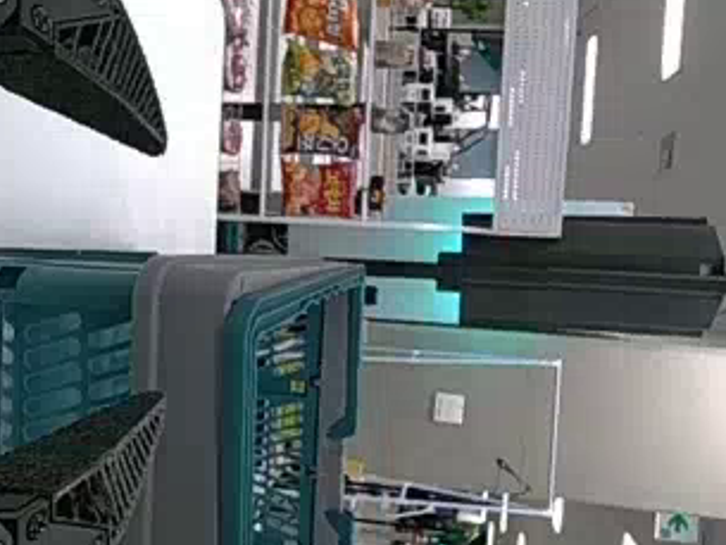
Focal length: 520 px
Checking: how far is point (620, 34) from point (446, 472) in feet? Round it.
Approximately 16 ft.
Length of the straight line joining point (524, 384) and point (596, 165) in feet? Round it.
Around 13 ft.
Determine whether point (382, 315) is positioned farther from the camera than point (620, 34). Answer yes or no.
no
